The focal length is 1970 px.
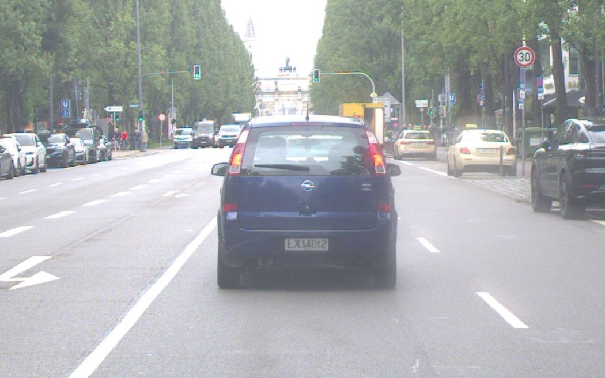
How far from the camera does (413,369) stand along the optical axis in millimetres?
12461

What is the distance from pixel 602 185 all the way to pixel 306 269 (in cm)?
1417

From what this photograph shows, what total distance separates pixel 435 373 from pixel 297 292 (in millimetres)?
5556

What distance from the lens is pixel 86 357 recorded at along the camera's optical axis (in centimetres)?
1300

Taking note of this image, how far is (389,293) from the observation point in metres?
17.8

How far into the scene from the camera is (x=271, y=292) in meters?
17.8

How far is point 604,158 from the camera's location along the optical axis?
3147 cm

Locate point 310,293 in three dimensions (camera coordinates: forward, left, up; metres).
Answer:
(17.88, -0.07, -0.93)

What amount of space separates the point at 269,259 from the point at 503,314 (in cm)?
246

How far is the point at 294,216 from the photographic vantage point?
686 inches

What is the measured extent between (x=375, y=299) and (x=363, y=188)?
0.99 meters

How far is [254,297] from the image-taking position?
57.7 ft

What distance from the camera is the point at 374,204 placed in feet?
57.1

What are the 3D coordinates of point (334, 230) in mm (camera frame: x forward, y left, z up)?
(17411, -284, -362)

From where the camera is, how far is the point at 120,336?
46.6 ft

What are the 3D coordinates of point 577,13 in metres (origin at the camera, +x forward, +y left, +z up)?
(62.59, -8.72, 5.53)

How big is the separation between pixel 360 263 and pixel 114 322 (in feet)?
11.5
